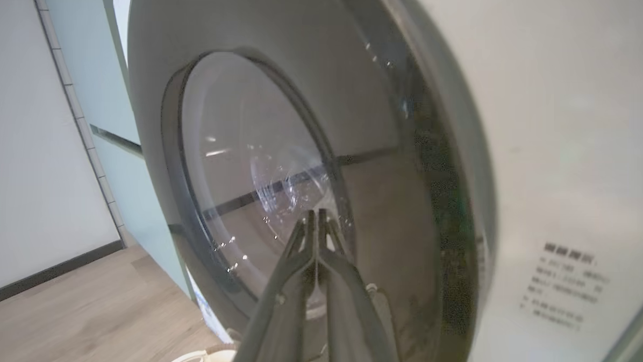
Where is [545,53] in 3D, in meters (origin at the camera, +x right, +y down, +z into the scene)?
(0.093, -0.053, 0.107)

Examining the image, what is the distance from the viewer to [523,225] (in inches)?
5.30

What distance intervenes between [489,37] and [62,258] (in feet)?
4.52

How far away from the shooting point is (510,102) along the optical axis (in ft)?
0.39

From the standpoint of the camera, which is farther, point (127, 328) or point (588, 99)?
point (127, 328)

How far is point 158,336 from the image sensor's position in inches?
26.80

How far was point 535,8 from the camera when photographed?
4.09 inches

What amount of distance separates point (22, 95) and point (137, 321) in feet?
2.86

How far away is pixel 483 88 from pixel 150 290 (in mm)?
1041

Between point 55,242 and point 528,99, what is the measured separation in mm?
1348

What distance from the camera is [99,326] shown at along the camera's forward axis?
71.4cm

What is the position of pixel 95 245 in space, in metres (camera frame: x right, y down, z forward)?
(-0.908, 0.257, 1.016)

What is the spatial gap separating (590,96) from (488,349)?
6.49 inches

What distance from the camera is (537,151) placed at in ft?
0.39

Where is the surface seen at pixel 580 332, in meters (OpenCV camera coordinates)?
(0.140, 0.082, 0.136)

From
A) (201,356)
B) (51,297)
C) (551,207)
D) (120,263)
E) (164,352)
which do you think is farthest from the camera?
(120,263)

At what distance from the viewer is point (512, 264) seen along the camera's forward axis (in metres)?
0.14

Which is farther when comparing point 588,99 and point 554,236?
point 554,236

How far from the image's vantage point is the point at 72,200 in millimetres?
920

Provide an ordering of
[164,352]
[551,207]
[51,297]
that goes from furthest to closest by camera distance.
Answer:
[51,297], [164,352], [551,207]

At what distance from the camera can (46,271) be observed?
89.4 cm

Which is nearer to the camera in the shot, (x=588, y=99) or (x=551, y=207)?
(x=588, y=99)

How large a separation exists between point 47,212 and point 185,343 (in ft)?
2.33
